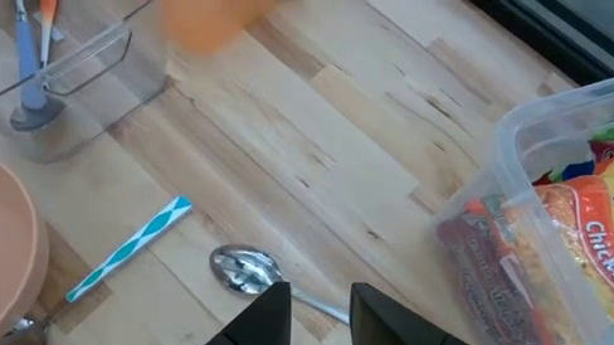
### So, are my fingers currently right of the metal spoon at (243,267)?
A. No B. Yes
B

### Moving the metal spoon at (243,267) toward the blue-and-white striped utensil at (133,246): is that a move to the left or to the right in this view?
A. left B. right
A

